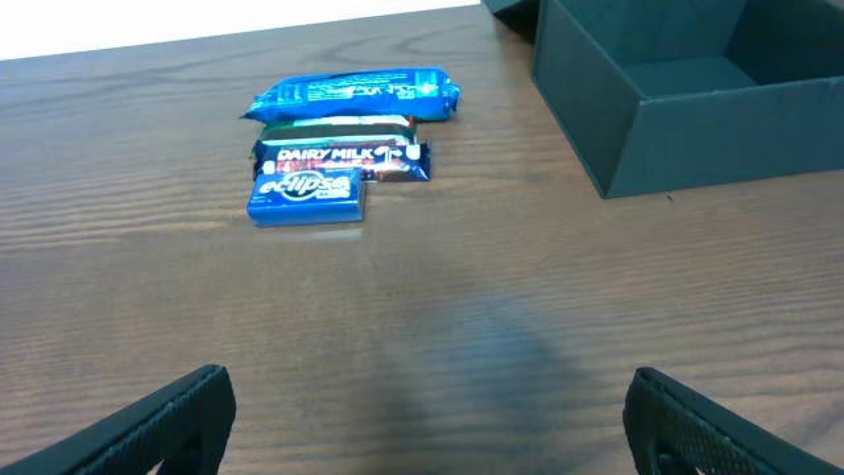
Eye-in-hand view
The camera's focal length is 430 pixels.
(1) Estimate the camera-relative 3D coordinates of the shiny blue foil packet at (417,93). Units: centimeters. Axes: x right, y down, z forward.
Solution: (-0.6, -11.8, 35.1)
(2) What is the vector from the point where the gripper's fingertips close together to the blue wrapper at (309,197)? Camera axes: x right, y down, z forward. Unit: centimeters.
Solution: (-7.9, -6.1, 20.1)
